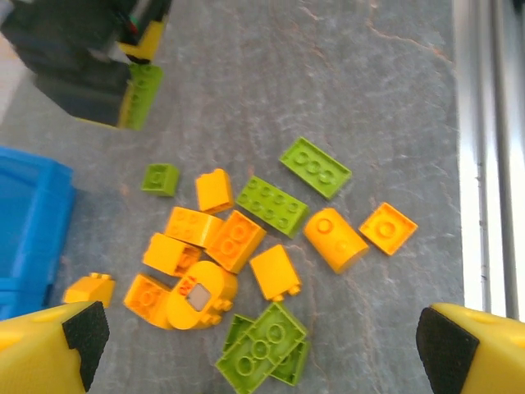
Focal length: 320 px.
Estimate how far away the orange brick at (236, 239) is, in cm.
29.5
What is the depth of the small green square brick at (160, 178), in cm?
34.9
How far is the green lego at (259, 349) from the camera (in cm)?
22.3
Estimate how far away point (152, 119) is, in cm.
42.3
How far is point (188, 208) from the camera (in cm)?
35.2
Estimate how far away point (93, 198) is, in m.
0.413
